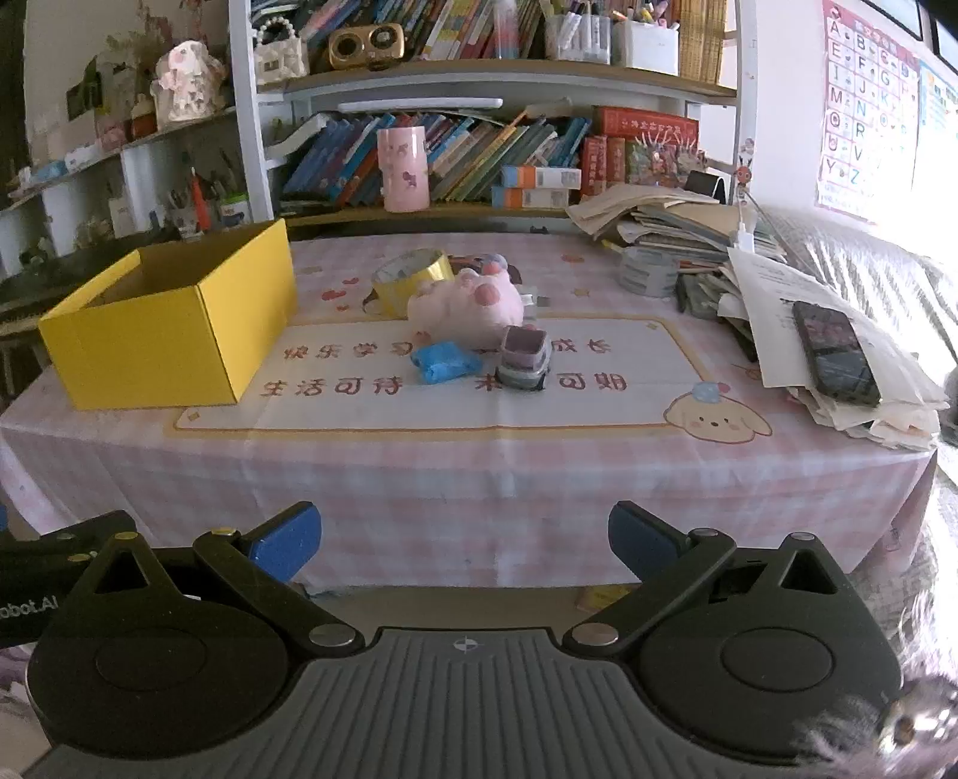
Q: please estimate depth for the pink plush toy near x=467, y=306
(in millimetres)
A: approx. 390 mm
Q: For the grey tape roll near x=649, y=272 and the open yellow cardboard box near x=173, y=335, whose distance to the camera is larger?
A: the grey tape roll
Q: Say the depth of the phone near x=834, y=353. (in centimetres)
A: approx. 32.4 cm
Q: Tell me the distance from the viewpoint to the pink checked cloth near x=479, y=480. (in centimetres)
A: approx. 31.6 cm
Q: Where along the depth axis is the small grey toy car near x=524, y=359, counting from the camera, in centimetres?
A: approx. 36.2 cm
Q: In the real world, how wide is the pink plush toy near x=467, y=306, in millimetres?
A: approx. 98 mm
